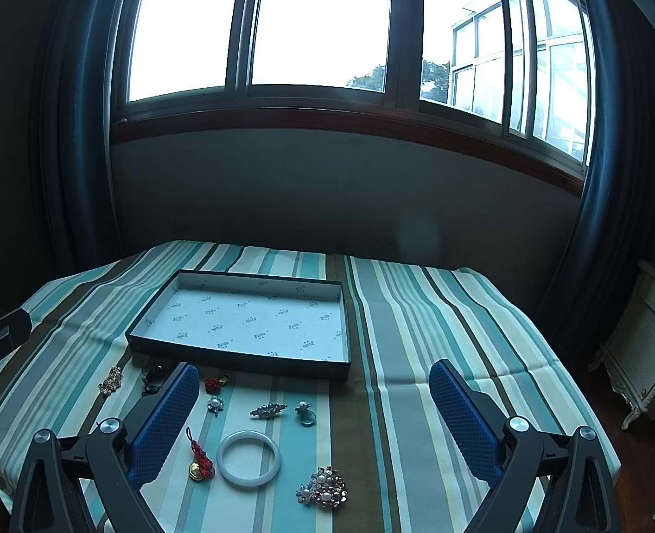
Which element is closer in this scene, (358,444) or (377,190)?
(358,444)

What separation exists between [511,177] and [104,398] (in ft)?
4.177

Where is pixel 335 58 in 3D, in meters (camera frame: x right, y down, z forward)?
(0.039, -0.769, 0.845)

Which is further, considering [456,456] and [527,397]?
[527,397]

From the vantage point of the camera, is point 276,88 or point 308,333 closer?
point 308,333

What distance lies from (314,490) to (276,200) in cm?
84.9

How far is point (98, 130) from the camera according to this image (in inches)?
26.33

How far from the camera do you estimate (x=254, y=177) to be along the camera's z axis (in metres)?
0.886

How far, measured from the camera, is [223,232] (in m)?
0.965

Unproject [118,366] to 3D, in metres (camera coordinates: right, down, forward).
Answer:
(-0.307, 0.142, 0.315)

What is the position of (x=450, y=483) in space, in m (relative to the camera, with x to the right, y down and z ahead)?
(0.141, 0.235, 0.224)

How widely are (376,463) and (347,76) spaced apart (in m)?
1.108

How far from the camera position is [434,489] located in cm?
22.0

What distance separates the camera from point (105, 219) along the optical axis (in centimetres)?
80.6

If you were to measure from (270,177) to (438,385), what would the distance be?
88.8 centimetres

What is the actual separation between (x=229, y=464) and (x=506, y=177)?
1144 mm

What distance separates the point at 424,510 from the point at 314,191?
2.883ft

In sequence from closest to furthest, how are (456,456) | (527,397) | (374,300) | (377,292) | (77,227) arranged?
(456,456) → (527,397) → (374,300) → (377,292) → (77,227)

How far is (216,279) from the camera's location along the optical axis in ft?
1.717

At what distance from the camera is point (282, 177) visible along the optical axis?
88.8 cm

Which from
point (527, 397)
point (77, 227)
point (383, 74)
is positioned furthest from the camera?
point (383, 74)

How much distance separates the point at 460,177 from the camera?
883mm

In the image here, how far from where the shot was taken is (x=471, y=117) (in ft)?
2.969
